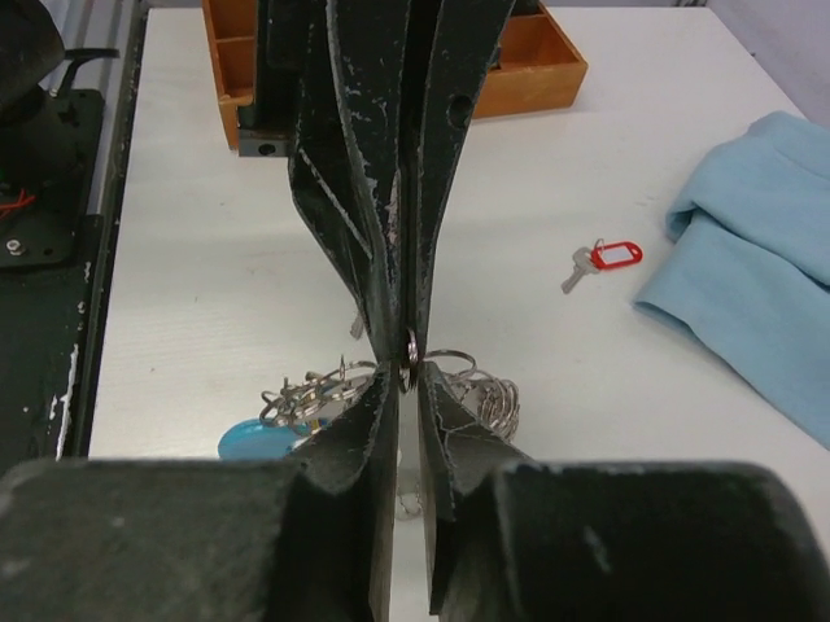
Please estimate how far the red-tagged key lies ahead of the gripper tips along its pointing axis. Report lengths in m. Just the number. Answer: 0.221
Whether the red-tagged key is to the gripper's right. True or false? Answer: True.
